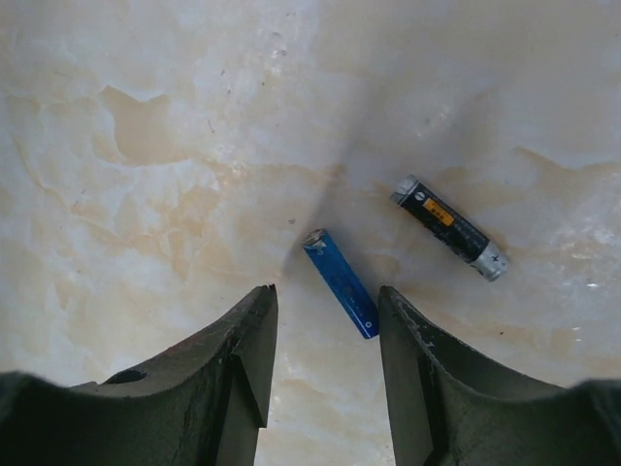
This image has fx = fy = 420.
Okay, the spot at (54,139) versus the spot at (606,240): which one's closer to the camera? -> The spot at (606,240), I think.
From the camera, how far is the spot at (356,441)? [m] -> The depth is 0.18m.
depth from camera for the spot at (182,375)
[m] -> The spot at (182,375) sits about 0.07m away.
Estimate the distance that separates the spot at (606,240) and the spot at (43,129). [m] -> Roughly 0.22m in a straight line.
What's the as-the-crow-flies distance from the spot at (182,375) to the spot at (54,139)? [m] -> Looks like 0.15m.
